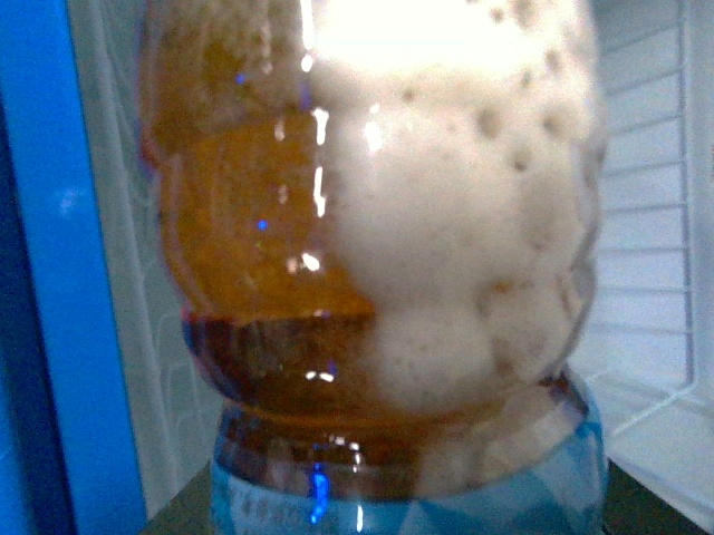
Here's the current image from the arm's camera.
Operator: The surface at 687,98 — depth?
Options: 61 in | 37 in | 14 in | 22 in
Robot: 14 in
